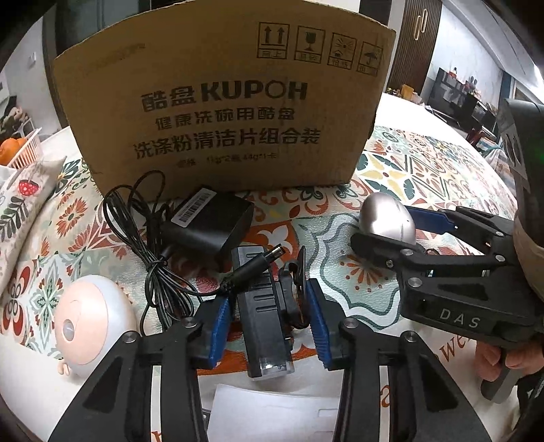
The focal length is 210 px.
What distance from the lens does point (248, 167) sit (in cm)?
15.2

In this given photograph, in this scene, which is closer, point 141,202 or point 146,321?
point 146,321

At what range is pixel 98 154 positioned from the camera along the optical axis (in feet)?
0.343

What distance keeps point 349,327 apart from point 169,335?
7.0 cm

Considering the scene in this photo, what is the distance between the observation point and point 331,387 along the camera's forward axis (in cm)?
9.3

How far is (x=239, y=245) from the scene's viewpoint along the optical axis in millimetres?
147

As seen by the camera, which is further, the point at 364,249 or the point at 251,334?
the point at 364,249

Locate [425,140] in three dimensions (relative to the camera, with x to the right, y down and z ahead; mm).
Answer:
(330, -192, 319)

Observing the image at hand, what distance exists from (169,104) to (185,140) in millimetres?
28

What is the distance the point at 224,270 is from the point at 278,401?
0.085m

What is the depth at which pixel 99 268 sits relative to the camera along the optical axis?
0.409ft

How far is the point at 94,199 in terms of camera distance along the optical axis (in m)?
0.166

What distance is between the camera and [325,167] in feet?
0.542

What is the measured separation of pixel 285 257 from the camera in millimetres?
143

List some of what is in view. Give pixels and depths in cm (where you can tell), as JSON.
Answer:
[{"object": "strap", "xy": [290, 303], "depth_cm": 10.0}, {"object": "black power adapter", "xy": [211, 224], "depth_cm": 11.9}, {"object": "egg", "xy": [388, 218], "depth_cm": 13.3}, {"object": "tall cardboard box", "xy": [221, 102], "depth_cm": 10.4}, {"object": "white card", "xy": [272, 415]}, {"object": "pink-and-white round gadget", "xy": [92, 326]}]

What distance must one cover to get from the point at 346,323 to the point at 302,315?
0.033 m

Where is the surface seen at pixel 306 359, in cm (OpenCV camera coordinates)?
(2.1, 7.5, 10.4)

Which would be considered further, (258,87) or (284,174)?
(284,174)
